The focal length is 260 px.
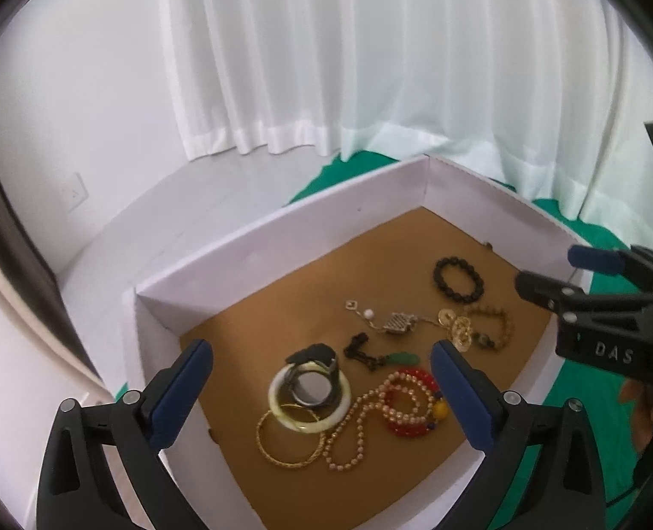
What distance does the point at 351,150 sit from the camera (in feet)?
2.007

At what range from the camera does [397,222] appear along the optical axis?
42.2 cm

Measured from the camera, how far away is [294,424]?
0.676 ft

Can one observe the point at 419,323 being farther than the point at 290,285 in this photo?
No

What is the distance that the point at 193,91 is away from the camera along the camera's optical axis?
2.327 ft

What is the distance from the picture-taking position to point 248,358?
0.273m

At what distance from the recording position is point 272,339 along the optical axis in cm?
28.9

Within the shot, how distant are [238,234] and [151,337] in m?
0.151

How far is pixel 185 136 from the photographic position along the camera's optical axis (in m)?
0.849

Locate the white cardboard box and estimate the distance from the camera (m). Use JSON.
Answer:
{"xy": [280, 257], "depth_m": 0.335}

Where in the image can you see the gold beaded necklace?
[360, 433]

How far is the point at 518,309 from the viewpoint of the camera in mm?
279

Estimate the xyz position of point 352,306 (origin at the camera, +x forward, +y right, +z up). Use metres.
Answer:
(0.314, 0.032, -0.050)

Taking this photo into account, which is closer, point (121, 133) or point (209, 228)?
point (209, 228)

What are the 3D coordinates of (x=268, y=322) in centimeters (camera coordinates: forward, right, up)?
(30.7, -7.0, -6.9)

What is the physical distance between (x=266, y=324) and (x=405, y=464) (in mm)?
220

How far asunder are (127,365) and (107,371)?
0.229 meters

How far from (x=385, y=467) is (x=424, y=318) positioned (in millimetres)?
173

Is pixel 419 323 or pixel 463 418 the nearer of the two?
pixel 463 418
